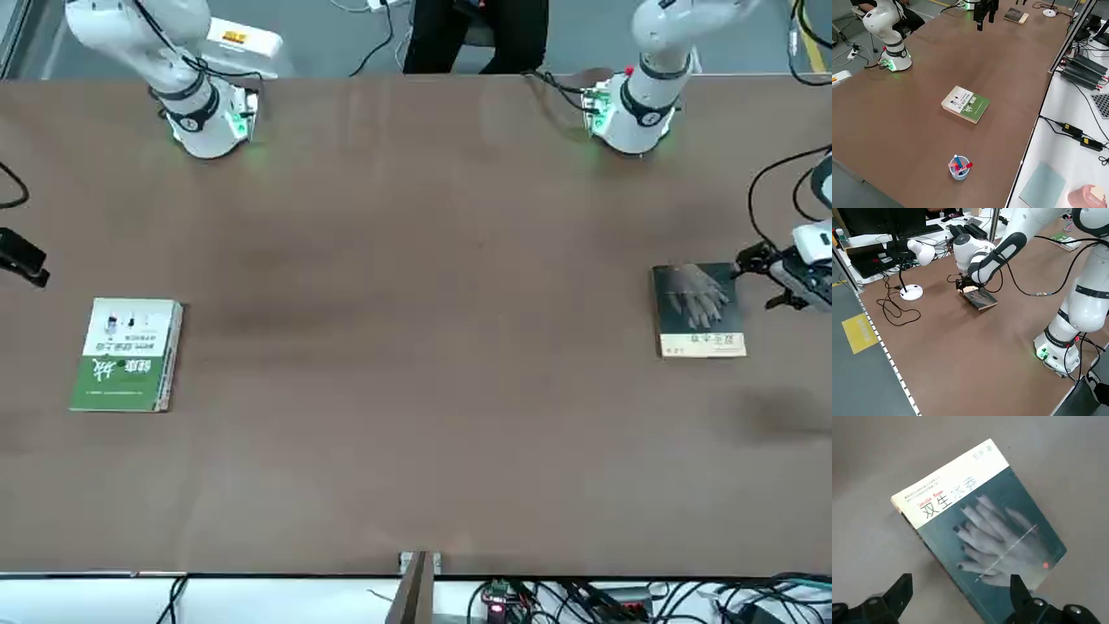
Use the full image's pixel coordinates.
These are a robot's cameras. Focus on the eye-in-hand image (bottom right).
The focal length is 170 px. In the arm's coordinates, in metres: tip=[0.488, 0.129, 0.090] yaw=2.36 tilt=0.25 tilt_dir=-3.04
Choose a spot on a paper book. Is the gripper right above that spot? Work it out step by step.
Paper book: pixel (988, 524)
Where the gripper would land: (958, 566)
Error right in the image ≈ 0.041 m
Error up in the image ≈ 0.052 m
Image right, in the arm's axes = (cos(yaw), sin(yaw)) = (cos(2.36), sin(2.36)) = (-0.710, 0.704)
Image up, in the arm's axes = (-sin(yaw), cos(yaw)) = (-0.704, -0.710)
Move = error right · image right + error up · image up = 0.041 · (-0.710, 0.704) + 0.052 · (-0.704, -0.710) = (-0.066, -0.008) m
Goal = tip + move = (0.488, 0.129) + (-0.066, -0.008) = (0.422, 0.121) m
Distance to move = √((-0.066)² + (-0.008)²) = 0.066 m
Lined up (within 0.02 m)? 0.066 ≥ 0.02, so no
